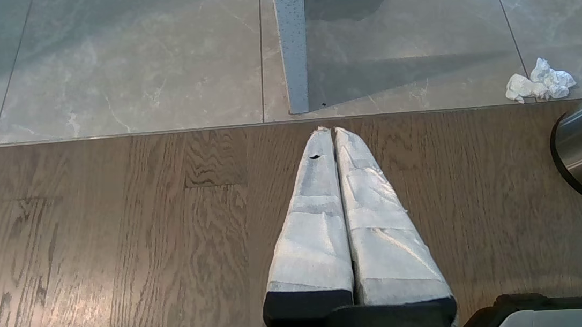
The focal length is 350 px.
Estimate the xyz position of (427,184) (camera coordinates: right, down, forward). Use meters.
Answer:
(0.286, 0.044, 0.723)

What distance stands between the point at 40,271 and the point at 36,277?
0.041ft

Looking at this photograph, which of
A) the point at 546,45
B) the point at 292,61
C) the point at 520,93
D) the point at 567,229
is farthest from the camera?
the point at 546,45

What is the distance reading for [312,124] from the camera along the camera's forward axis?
0.776 m

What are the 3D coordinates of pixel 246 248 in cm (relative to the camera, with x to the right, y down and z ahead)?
(-8.8, 16.9, 69.5)

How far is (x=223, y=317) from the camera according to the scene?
65.4cm

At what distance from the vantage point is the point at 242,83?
83.1 cm

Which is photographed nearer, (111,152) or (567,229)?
(567,229)

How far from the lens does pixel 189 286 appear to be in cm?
67.6

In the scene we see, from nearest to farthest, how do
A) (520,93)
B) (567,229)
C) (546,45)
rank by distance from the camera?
1. (567,229)
2. (520,93)
3. (546,45)

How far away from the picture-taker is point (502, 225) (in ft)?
2.247

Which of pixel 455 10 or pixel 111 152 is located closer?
pixel 111 152

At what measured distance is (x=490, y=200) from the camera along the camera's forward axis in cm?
70.3

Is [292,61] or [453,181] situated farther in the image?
[453,181]

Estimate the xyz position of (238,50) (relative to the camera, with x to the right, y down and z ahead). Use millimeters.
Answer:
(-132, -282, 866)

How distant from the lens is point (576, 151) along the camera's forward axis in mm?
660

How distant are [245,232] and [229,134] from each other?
8.80 inches

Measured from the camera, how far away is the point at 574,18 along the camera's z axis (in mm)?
843

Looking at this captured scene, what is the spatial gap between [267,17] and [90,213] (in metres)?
0.619

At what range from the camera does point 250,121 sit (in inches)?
31.30

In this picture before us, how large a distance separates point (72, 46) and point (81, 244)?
1.689 ft

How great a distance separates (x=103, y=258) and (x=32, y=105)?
429 mm

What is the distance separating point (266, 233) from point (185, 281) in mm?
180
